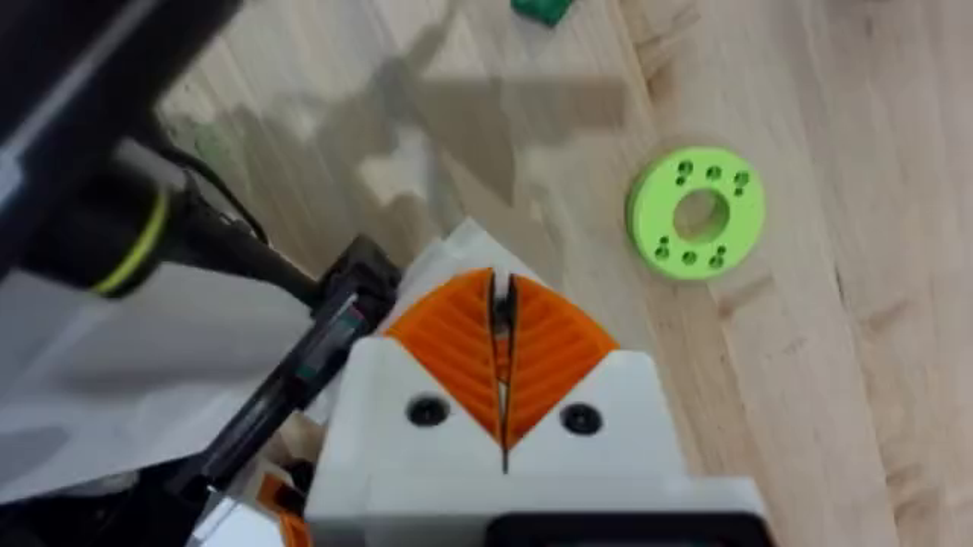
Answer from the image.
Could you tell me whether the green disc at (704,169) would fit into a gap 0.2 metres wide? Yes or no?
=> yes
